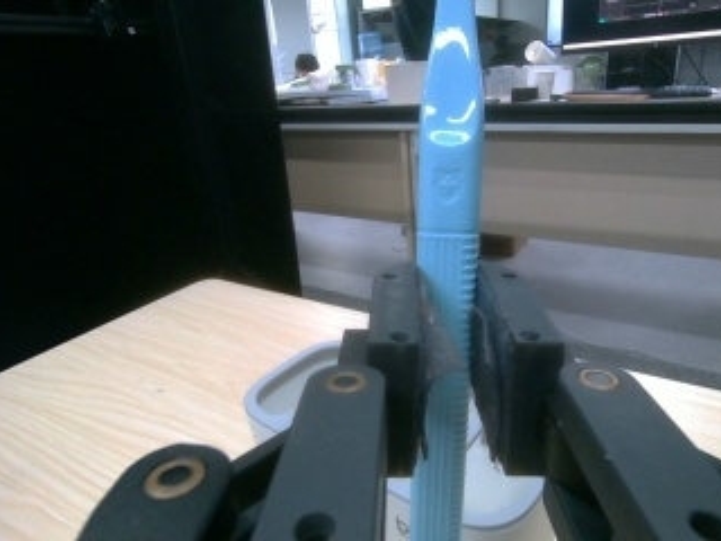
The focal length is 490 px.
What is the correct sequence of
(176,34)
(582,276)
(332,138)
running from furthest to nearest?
(582,276), (332,138), (176,34)

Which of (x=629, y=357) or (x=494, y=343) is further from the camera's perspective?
(x=629, y=357)

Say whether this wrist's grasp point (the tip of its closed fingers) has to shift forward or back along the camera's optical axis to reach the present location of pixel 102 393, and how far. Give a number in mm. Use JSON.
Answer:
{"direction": "forward", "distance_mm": 356}

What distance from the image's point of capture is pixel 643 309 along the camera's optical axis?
1.668m

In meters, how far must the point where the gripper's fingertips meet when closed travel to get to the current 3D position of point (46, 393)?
0.492

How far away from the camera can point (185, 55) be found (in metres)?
1.281

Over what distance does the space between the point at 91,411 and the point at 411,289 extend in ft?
1.456

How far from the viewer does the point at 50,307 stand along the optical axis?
46.30 inches

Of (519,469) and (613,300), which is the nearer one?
(519,469)

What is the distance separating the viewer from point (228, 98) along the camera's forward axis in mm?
1386

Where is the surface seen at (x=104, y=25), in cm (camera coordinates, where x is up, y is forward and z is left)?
(57.2, 118.8, 59.4)

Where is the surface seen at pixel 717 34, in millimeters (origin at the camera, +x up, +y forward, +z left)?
(731, 1421, -1107)

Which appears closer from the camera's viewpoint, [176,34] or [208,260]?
[176,34]

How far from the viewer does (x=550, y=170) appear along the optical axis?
138.6 cm

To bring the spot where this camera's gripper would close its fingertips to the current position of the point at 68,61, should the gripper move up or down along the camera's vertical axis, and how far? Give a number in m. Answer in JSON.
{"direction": "up", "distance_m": 0.472}

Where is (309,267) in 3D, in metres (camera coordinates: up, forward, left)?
(0.016, 2.322, 0.231)

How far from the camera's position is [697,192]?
1201 millimetres

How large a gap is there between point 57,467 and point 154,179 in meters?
1.071

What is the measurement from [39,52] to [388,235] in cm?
175.7

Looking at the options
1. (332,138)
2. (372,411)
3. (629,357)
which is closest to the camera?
(372,411)

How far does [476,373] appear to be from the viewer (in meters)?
0.092

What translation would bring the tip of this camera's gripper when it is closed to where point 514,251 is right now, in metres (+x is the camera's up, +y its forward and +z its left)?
(0.089, 1.969, -0.654)

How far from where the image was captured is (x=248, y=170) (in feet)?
4.814

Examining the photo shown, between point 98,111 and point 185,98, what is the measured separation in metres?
0.213

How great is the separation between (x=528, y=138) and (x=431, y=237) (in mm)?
1419

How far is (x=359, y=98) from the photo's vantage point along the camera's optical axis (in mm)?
1528

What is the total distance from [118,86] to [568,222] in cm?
126.3
